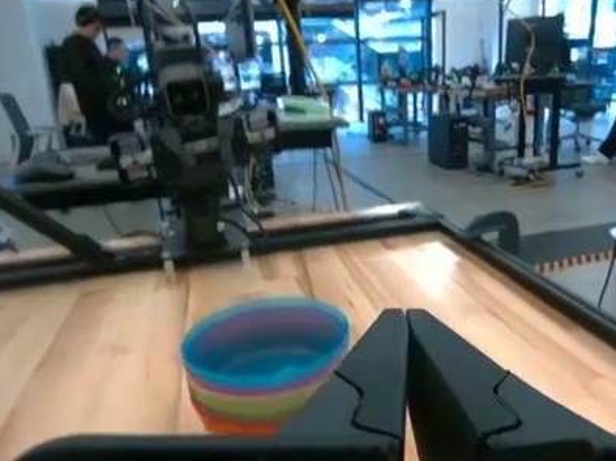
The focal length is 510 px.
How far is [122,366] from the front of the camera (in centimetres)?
50.2

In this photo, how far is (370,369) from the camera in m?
0.074

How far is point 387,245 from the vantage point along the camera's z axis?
2.548 ft

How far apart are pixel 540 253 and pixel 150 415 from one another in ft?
8.952

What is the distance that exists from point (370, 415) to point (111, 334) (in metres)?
0.560

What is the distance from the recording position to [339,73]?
5.272 meters

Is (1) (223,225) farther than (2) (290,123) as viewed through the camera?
No

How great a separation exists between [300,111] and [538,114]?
3826 mm

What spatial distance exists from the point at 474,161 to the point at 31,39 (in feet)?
14.210

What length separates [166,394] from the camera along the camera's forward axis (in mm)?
448

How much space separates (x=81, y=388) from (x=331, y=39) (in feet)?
16.951

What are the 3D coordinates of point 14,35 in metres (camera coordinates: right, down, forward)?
(-2.611, -1.757, 4.844)

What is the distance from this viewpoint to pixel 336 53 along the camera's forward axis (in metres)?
5.215

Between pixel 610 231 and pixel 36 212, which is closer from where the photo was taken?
pixel 36 212

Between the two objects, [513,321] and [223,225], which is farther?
[223,225]

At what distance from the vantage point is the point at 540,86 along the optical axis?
13.470ft

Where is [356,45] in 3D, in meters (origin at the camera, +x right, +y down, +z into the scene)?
(0.509, -1.892, 5.180)

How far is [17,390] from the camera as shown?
478 millimetres

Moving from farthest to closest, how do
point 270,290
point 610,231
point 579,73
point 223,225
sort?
point 579,73 → point 610,231 → point 223,225 → point 270,290

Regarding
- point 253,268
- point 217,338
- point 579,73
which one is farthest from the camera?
point 579,73

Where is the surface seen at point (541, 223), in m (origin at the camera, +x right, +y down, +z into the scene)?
(1.567, -0.048, 3.224)

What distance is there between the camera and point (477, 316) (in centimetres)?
53.0

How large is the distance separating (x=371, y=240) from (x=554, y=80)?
13.185ft
